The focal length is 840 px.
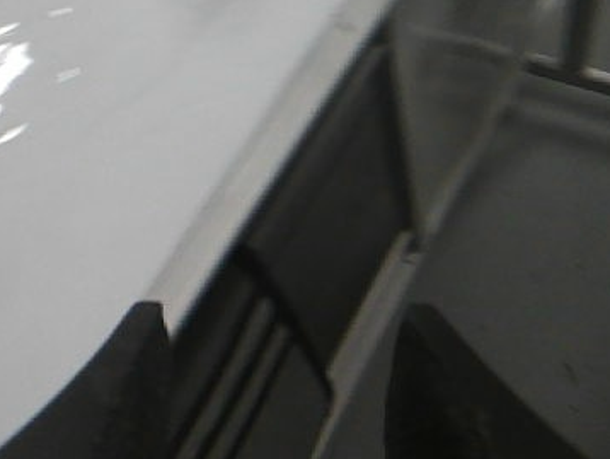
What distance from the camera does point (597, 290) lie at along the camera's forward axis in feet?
3.81

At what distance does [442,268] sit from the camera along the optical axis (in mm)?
1204

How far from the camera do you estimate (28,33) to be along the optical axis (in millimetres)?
289

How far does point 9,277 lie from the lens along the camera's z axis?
0.947ft

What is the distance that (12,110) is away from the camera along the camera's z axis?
0.942 ft

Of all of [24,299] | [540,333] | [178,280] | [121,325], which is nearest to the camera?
[121,325]

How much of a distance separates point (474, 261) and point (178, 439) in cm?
82.2

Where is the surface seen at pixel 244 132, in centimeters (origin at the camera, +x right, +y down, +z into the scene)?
(-2.5, -3.9, 33.9)

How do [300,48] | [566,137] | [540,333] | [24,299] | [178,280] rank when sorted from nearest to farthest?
[24,299], [178,280], [300,48], [540,333], [566,137]

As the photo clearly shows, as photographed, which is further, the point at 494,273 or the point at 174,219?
the point at 494,273

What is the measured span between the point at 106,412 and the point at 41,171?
21.7cm

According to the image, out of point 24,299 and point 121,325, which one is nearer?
point 121,325

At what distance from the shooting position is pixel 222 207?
33.2cm

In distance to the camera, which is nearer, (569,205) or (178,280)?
(178,280)

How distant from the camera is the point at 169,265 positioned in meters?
0.32

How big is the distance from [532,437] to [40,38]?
0.25 meters

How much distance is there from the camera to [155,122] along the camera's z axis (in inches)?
12.50

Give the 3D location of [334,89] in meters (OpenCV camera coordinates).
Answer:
(0.013, -0.061, 0.361)

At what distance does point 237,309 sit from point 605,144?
945 mm

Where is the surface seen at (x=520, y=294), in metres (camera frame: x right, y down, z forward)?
(0.292, 0.086, 1.174)

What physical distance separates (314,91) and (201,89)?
0.05 m

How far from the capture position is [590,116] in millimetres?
1271
